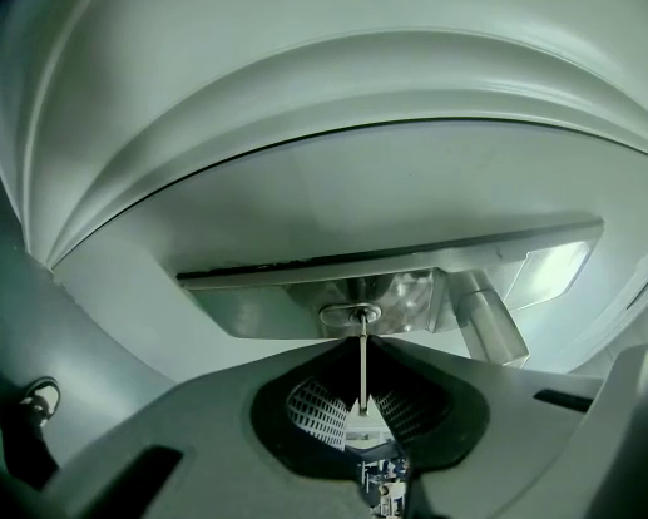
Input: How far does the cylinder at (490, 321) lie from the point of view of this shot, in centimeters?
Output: 8cm
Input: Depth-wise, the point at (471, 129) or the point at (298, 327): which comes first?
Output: The point at (471, 129)
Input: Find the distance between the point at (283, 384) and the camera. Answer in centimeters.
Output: 6cm
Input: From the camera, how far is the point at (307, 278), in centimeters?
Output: 10cm
